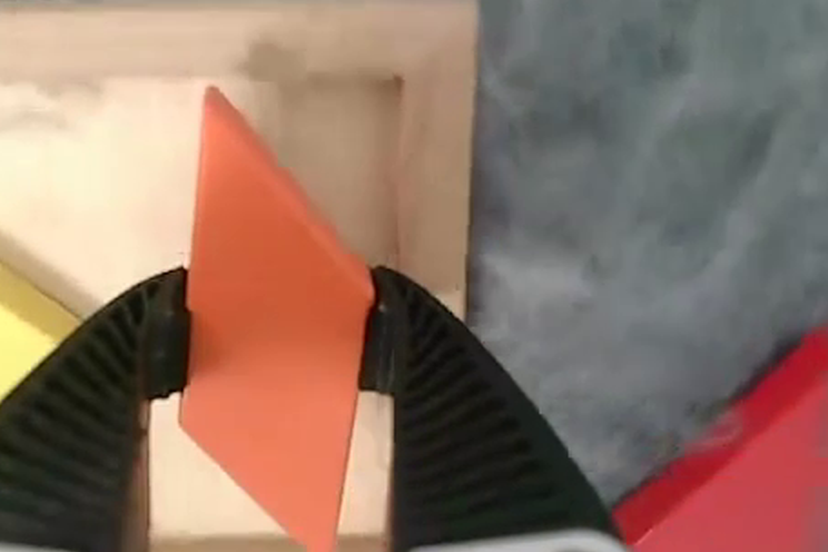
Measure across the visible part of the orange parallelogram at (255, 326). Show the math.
Actual span ≈ 2.5 cm
Edges: (192, 321), (364, 336)
Apparent span = √((364 − 192)² + (336 − 321)²) = 173 px
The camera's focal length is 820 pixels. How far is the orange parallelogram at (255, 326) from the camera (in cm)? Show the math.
Depth = focal length × actual span ÷ apparent span = 820 × 2.5 ÷ 173 = 11.8 cm
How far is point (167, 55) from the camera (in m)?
0.115
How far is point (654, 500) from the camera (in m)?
0.153
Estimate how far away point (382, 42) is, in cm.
11.4
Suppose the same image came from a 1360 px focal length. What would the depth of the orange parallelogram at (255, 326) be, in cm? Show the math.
Depth = focal length × actual span ÷ apparent span = 1360 × 2.5 ÷ 173 = 19.7 cm
